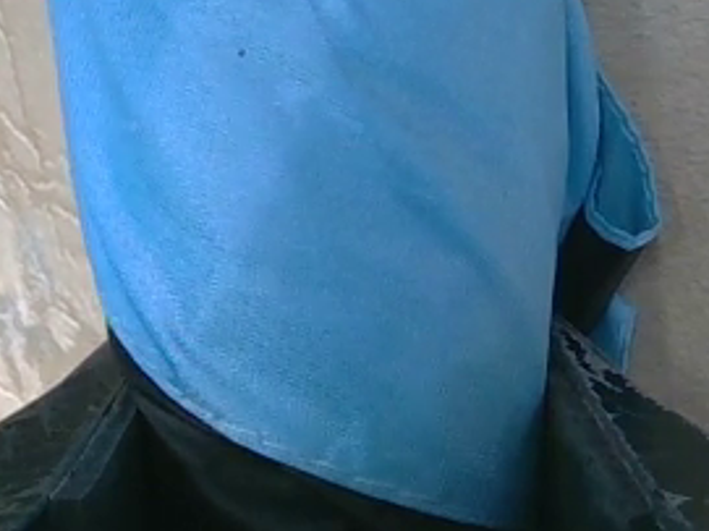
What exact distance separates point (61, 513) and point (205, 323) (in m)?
0.020

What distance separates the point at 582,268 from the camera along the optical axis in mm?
133

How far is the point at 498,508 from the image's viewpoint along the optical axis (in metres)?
0.108

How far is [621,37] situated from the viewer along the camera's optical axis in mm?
133

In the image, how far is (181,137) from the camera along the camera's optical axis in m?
0.096

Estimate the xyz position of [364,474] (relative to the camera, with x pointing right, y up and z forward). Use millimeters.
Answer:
(1, -18, 102)

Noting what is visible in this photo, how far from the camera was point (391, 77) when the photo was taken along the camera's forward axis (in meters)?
0.093

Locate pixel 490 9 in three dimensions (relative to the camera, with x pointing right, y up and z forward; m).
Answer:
(0.012, 0.022, 0.095)

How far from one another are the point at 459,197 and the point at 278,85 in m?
0.018

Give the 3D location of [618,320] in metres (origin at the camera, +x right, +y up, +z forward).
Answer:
(0.032, -0.007, 0.140)

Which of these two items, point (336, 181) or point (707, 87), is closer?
point (336, 181)

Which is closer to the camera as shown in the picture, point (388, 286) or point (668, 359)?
point (388, 286)

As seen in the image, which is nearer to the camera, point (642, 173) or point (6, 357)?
point (642, 173)

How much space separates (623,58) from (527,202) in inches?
1.60

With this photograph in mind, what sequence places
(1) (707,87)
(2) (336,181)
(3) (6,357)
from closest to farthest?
(2) (336,181), (1) (707,87), (3) (6,357)

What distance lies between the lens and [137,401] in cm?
11.5

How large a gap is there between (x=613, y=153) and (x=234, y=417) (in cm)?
5.4

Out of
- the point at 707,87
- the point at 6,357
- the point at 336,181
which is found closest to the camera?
the point at 336,181

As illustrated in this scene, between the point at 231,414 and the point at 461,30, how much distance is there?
0.039 m

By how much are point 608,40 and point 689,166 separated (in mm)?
18

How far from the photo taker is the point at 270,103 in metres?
0.093

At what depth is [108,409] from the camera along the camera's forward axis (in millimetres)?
114

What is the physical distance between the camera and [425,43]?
0.306ft
